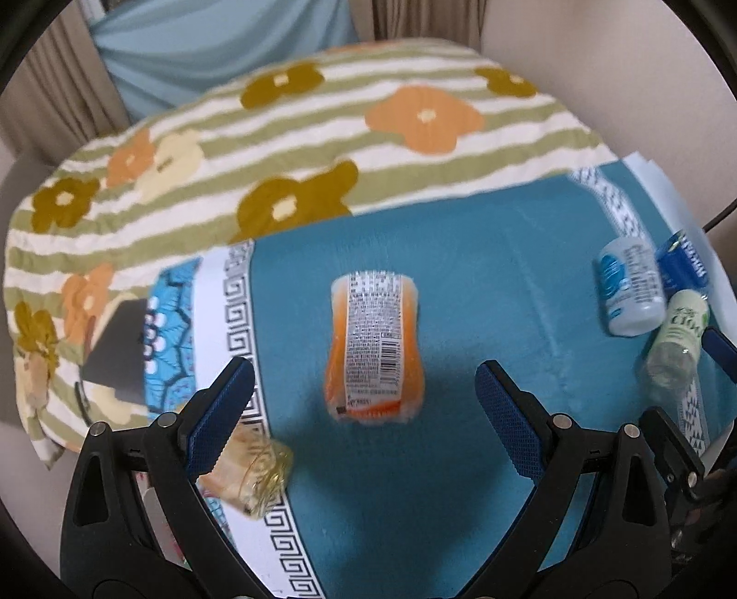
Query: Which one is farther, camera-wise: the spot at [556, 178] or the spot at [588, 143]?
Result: The spot at [588, 143]
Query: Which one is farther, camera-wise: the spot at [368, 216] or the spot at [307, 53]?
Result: The spot at [307, 53]
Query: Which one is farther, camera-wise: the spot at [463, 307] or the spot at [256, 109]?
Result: The spot at [256, 109]
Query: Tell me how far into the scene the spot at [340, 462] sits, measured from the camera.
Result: 171 millimetres
